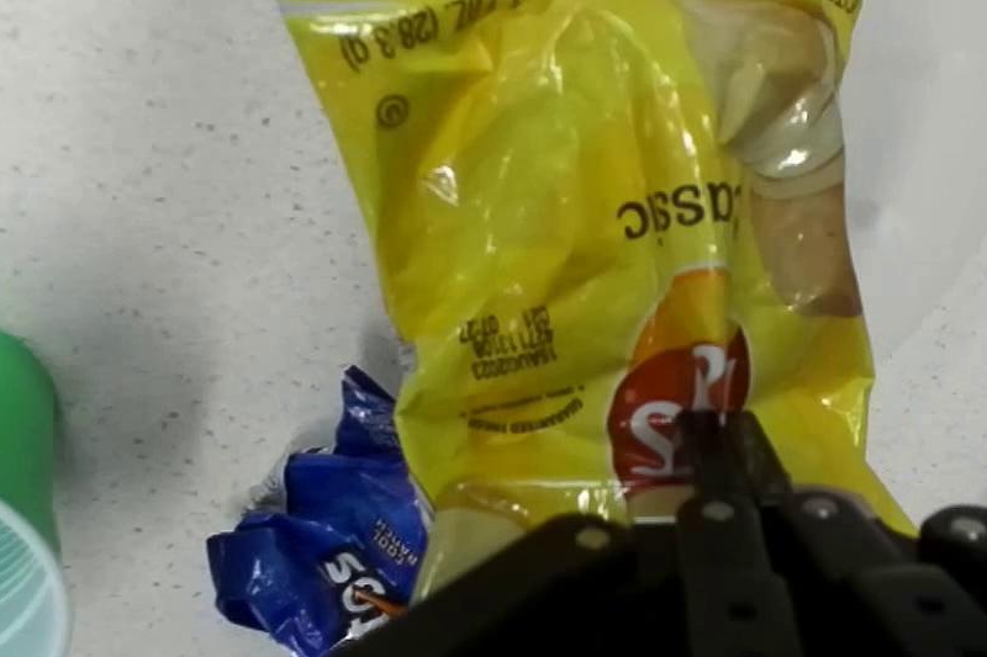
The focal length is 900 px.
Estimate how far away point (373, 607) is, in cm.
32.8
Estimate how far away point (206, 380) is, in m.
0.327
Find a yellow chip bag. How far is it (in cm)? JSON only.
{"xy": [581, 102], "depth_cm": 15.4}
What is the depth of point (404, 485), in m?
0.315
